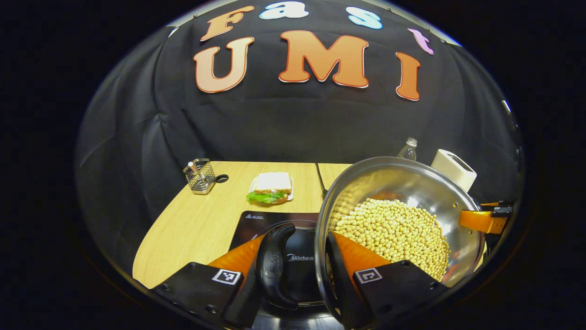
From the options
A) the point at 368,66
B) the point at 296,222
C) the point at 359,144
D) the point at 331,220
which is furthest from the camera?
the point at 359,144

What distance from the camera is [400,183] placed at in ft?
0.641

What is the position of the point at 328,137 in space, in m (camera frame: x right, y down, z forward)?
(0.153, -0.138, 0.628)

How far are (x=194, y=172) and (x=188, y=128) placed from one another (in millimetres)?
422

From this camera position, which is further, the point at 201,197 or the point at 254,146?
the point at 254,146

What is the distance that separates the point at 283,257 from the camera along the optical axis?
0.090 m

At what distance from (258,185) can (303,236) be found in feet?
0.753

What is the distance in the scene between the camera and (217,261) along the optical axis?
2.85 inches

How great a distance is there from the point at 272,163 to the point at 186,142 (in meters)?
0.509

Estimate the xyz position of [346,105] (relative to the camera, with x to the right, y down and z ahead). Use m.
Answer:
(0.217, -0.275, 0.539)

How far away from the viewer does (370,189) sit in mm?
198

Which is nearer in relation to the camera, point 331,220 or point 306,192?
point 331,220

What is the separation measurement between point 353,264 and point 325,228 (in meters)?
0.046

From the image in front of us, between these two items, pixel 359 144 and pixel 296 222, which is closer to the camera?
pixel 296 222

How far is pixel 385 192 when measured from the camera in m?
0.202

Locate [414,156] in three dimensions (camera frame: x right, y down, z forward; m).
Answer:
(0.332, -0.028, 0.308)

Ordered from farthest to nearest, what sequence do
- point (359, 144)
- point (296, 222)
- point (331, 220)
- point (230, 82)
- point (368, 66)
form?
1. point (359, 144)
2. point (230, 82)
3. point (368, 66)
4. point (296, 222)
5. point (331, 220)

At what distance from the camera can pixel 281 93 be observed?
1.751 ft

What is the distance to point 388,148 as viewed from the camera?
605mm

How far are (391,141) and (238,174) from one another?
2.313 feet

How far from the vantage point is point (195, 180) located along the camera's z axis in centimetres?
43.8

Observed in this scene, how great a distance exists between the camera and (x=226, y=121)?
2.014ft
